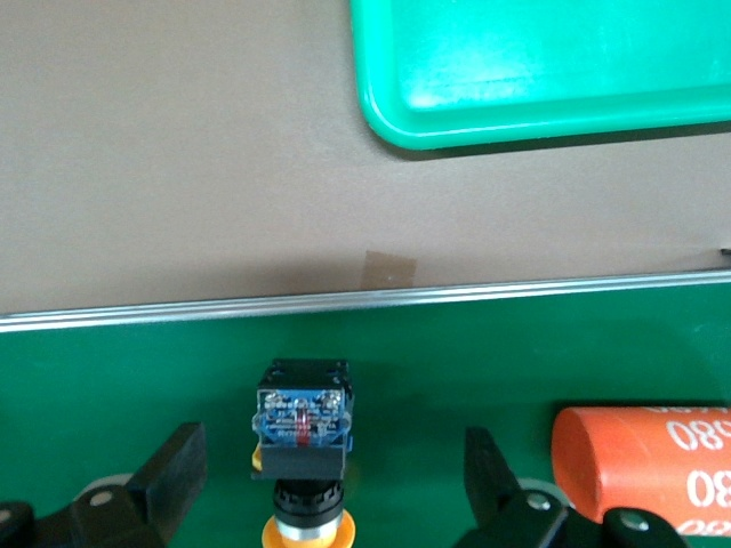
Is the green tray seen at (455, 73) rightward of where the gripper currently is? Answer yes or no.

yes

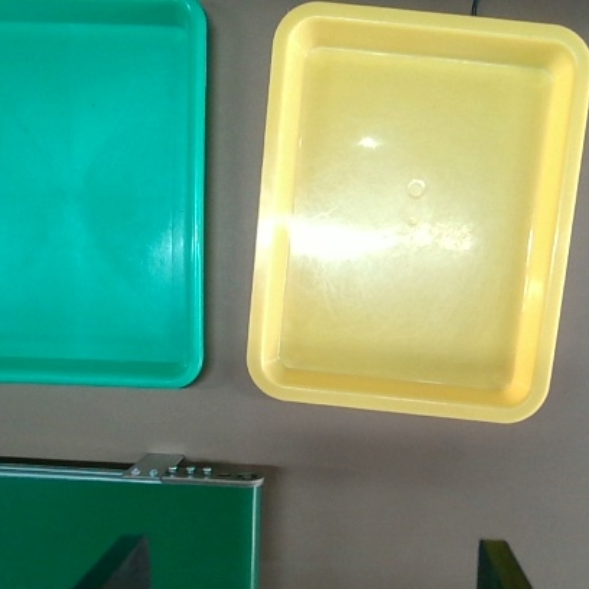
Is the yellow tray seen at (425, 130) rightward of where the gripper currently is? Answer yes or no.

yes

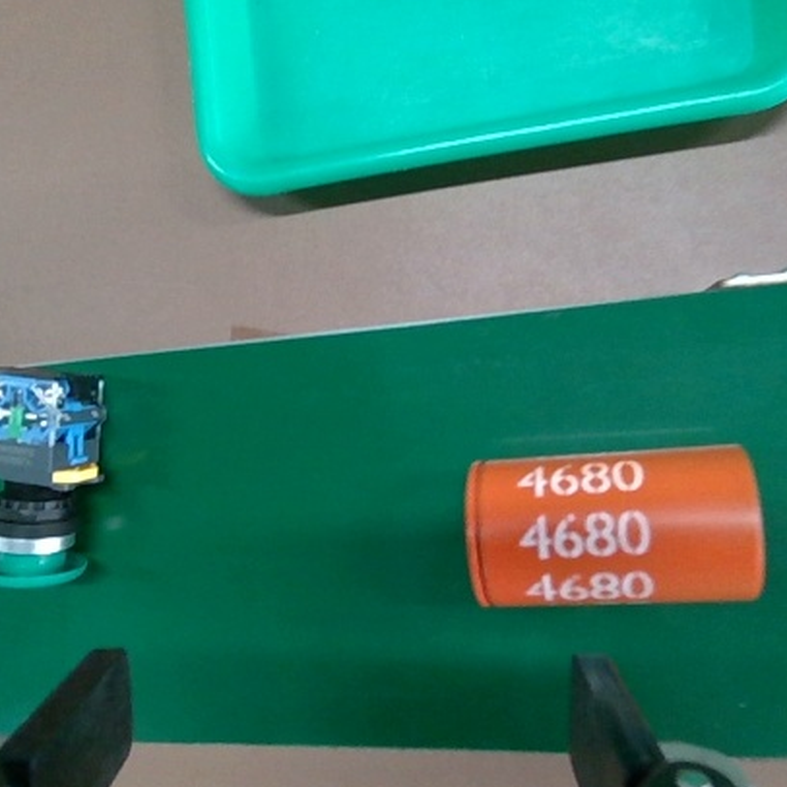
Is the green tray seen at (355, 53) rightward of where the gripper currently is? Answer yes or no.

no

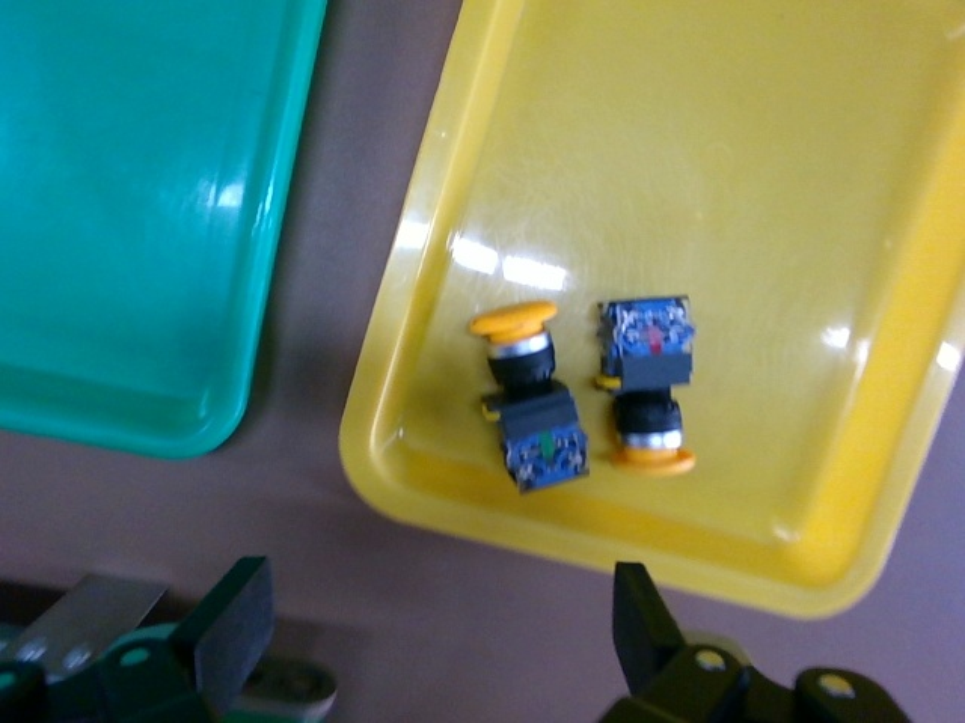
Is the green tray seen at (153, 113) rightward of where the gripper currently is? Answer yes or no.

no

